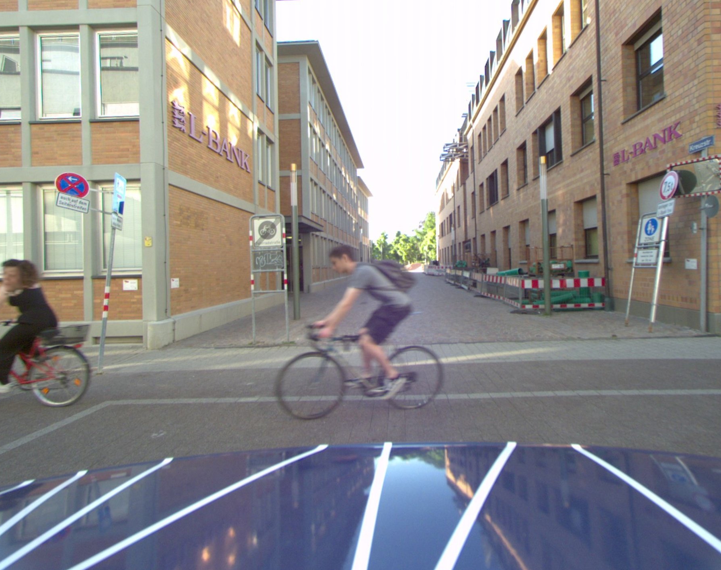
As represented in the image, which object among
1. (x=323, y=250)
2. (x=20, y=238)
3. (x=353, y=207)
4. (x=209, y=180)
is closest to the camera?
(x=20, y=238)

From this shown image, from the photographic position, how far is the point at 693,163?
6841 mm

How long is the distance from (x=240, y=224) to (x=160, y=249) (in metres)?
4.20

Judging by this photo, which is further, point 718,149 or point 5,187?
point 5,187

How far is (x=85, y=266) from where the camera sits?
788cm

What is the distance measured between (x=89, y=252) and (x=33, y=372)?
4.26 m

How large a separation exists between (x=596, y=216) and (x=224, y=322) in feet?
38.5

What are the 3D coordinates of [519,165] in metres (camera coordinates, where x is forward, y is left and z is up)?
(17.74, -8.18, 6.12)

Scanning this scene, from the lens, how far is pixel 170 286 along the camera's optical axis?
8.42m

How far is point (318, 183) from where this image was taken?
2254 centimetres

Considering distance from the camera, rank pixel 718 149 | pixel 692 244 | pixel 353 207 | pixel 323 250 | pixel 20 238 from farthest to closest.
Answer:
pixel 353 207 → pixel 323 250 → pixel 20 238 → pixel 692 244 → pixel 718 149

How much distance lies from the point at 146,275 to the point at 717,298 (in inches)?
442

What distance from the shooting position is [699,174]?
6453 millimetres

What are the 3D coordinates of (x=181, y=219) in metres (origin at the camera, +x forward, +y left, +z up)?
(8.80, 4.11, 1.56)

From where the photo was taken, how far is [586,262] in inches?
475

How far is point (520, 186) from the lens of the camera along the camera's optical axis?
1785 cm

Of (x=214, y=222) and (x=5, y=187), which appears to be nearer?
(x=5, y=187)

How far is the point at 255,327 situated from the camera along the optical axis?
10661mm

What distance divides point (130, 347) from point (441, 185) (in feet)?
159

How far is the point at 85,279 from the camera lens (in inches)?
311

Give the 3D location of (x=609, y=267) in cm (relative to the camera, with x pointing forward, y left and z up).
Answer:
(1007, -729, 51)

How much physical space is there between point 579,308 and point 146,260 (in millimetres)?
10996

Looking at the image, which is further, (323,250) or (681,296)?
(323,250)
